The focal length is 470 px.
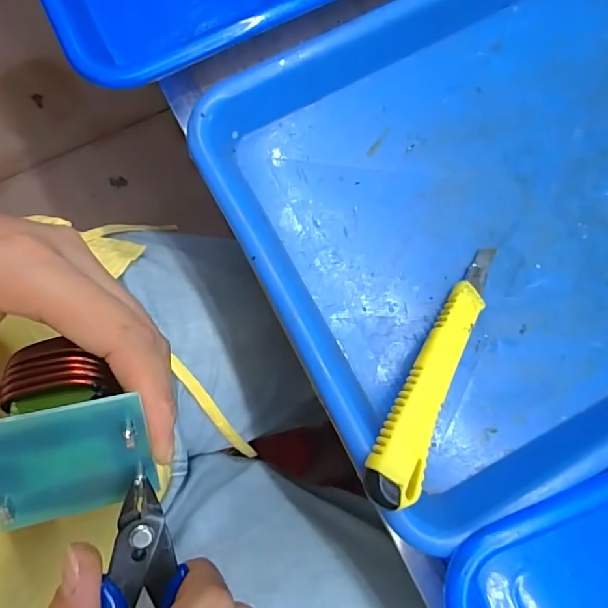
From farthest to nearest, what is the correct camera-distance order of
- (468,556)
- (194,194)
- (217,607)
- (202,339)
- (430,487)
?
(194,194) > (202,339) > (430,487) > (468,556) > (217,607)

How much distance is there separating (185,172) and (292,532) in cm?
87.8

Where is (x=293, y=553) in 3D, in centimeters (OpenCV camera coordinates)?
(-0.7, 16.8, 31.5)

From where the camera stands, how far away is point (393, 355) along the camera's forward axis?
9.38 inches

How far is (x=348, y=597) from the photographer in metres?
0.29

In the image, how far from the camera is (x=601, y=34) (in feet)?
0.90

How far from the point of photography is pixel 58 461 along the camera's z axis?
137mm

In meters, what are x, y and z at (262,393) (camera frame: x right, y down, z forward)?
(-0.034, 0.073, 0.381)

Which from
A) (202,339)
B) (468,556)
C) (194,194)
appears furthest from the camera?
(194,194)

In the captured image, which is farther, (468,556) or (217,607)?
(468,556)

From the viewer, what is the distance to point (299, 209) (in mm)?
253

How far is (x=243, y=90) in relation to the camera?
0.24 m

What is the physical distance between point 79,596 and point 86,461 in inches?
1.45

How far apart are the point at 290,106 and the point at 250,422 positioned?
0.25m

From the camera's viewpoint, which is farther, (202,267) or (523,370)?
(202,267)

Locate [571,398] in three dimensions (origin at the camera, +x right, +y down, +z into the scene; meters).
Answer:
(0.135, 0.047, 0.236)

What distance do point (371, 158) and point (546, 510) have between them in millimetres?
190

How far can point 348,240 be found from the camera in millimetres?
250

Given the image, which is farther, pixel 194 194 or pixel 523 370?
pixel 194 194

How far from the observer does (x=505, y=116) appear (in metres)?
0.27

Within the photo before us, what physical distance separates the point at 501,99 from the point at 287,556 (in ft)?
1.03

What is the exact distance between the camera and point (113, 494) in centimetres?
14.9

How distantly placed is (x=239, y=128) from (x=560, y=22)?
0.658ft
